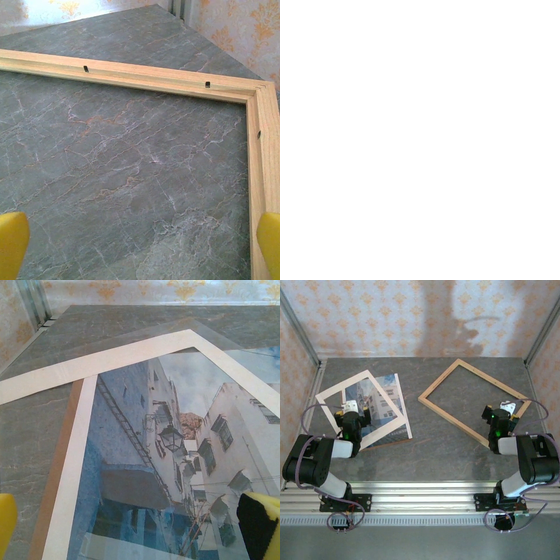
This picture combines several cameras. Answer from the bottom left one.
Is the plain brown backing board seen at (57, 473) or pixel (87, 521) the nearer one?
pixel (87, 521)

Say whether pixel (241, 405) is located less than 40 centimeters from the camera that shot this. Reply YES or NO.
YES

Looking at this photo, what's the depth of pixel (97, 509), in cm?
16.8 centimeters

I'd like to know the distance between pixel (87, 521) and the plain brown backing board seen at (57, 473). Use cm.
5.1 centimeters

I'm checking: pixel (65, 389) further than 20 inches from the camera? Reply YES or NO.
NO

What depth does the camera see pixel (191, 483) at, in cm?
18.0 centimeters

